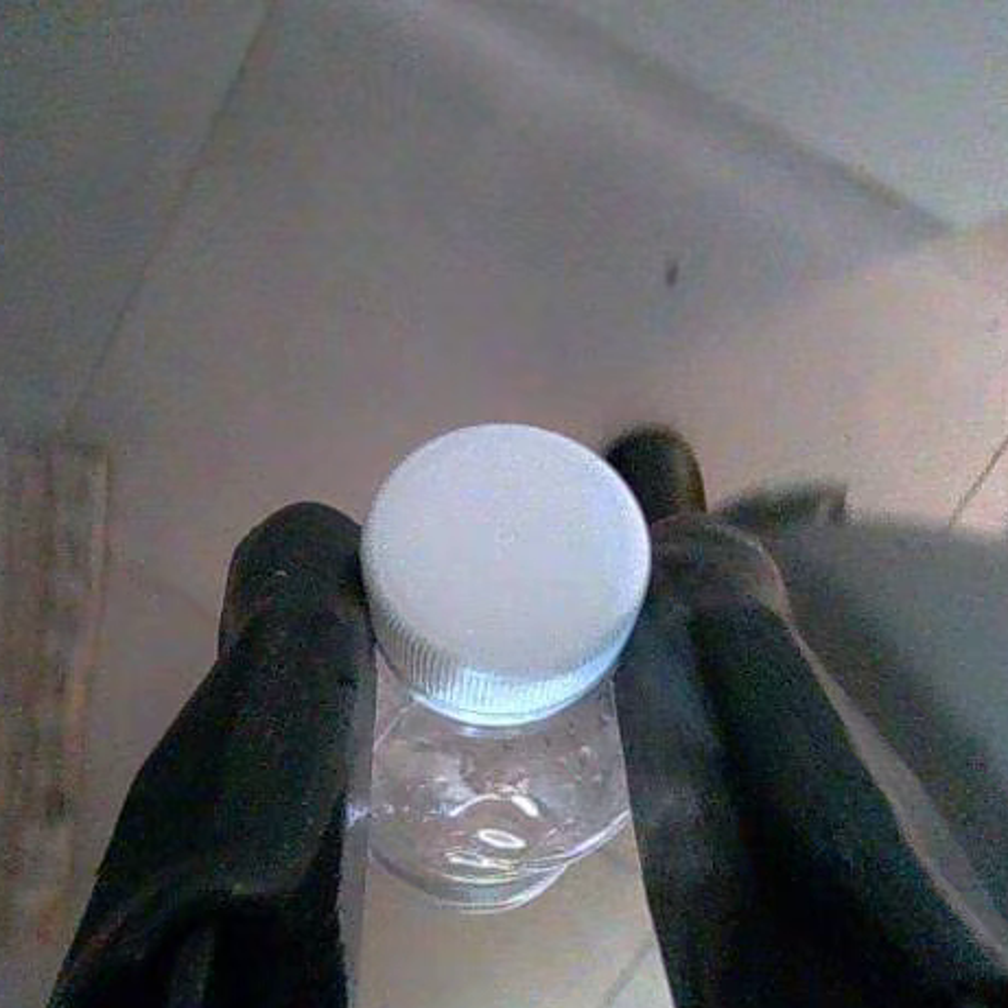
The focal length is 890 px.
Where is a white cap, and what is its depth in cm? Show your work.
Pixel: (504, 541)
Opposite edges: (506, 425), (506, 724)
Span in pixels = 724 - 425 = 299 px
Real span ≈ 3.0 cm
Distance = focal length · real span / span in pixels = 890 · 3.0 / 299 = 8.9 cm
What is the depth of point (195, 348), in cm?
67.5
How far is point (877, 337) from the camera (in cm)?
61.0
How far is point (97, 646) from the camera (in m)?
0.715
